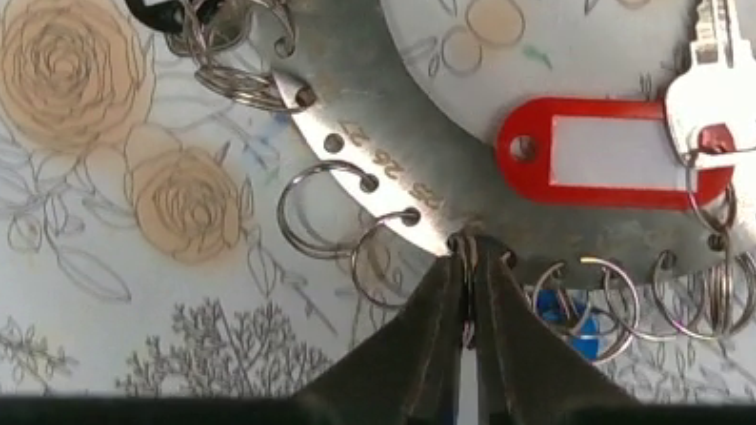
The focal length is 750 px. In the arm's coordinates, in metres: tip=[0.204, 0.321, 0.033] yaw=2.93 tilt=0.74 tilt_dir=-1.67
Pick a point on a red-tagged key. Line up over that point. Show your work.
Red-tagged key: pixel (564, 149)
Going straight down, the gripper lands at: (476, 251)
Error right in the image ~ 0.018 m
Error up in the image ~ 0.023 m
Image right, in the arm's axes = (cos(yaw), sin(yaw)) = (cos(2.93), sin(2.93)) = (-0.978, 0.210)
Image up, in the arm's axes = (-sin(yaw), cos(yaw)) = (-0.210, -0.978)
Move = error right * image right + error up * image up = 0.018 * (-0.978, 0.210) + 0.023 * (-0.210, -0.978) = (-0.022, -0.019) m
New position = tip + move = (0.204, 0.321) + (-0.022, -0.019) = (0.182, 0.302) m
Length of the move = sqrt((-0.022)**2 + (-0.019)**2) = 0.029 m
Lined up before moving (within 0.02 m)? 0.029 >= 0.02, so no
